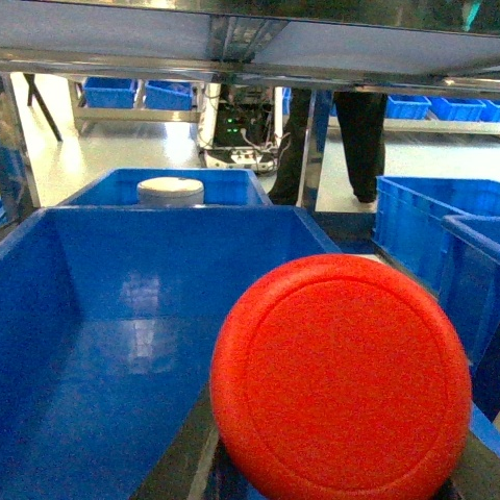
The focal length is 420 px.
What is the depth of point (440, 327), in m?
0.06
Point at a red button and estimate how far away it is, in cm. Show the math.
Pixel: (342, 379)
Opposite edges: (211, 377), (469, 377)
Size in pixels = 469 − 211 = 258 px
True size ≈ 3.9 cm
Distance from the camera = focal length × true size / size in pixels = 420 × 3.9 / 258 = 6.3 cm
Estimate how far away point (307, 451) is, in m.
0.06
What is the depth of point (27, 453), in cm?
39.3
